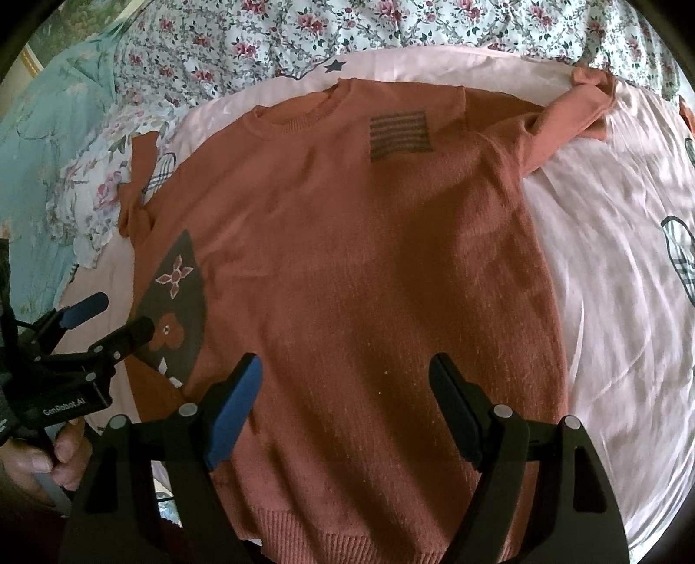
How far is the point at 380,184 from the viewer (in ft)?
0.823

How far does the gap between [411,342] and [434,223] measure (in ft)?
0.337

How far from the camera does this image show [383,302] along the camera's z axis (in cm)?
19.9

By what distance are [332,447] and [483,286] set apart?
153 mm

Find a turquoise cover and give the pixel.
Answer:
(47, 143)

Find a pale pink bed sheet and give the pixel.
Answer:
(608,260)

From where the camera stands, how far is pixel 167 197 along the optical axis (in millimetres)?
345

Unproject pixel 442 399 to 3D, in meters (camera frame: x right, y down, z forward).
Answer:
(0.037, 0.044, 0.090)

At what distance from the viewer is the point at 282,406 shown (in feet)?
0.591

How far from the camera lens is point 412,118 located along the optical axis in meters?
0.275

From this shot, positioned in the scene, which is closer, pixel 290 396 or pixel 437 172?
pixel 290 396

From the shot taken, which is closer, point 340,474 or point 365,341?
point 340,474

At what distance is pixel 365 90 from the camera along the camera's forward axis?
304 millimetres

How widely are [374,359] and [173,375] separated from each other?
198 mm

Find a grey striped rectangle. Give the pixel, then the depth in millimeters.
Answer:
(402,135), 270 millimeters

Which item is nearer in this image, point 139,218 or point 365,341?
point 365,341

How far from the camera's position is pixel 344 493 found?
0.138 m

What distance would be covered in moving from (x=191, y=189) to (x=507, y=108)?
442mm

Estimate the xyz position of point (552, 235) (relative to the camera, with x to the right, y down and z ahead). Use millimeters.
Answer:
(177, -41, 173)

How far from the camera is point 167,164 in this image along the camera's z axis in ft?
1.381
